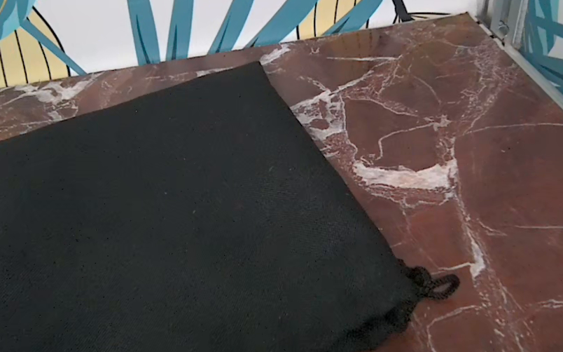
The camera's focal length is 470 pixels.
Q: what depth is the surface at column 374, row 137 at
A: 32.4 centimeters
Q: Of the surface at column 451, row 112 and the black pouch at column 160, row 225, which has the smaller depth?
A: the black pouch at column 160, row 225
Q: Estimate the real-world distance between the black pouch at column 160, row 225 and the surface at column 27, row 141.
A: 14.0 centimeters
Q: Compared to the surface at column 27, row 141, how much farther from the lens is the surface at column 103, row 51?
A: 11.6 centimeters
